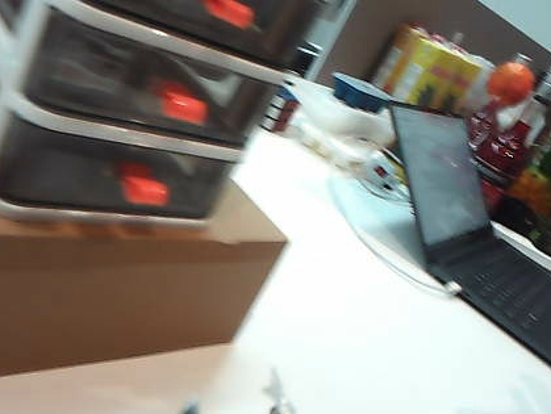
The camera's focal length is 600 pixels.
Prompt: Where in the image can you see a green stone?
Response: I can't answer that: there isn't a green stone in the photo.

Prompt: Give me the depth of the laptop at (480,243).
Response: Around 0.901m

